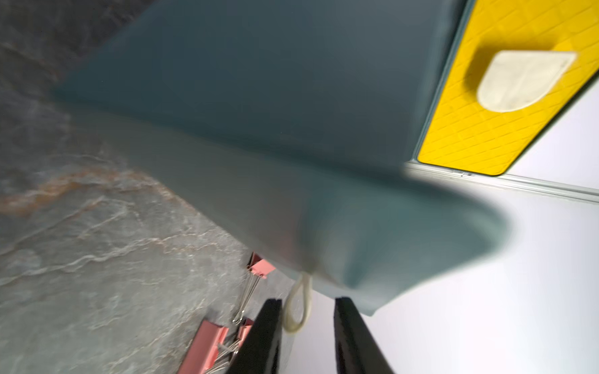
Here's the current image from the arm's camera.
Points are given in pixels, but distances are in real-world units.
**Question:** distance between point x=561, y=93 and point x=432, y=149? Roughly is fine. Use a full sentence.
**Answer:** In the real scene, point x=561, y=93 and point x=432, y=149 are separated by 0.08 m, point to point.

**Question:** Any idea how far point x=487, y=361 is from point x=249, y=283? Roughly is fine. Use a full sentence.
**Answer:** The real-world distance between point x=487, y=361 and point x=249, y=283 is approximately 0.63 m.

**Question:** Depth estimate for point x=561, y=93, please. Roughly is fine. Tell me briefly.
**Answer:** Point x=561, y=93 appears at a camera distance of 0.13 m.

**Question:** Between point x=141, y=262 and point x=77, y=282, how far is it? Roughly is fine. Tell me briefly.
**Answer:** Between point x=77, y=282 and point x=141, y=262, the distance is 0.03 m.

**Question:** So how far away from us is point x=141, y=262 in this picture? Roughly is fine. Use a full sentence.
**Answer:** As far as I can tell, point x=141, y=262 is 0.14 m from the camera.

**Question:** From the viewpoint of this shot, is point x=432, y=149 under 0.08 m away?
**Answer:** No

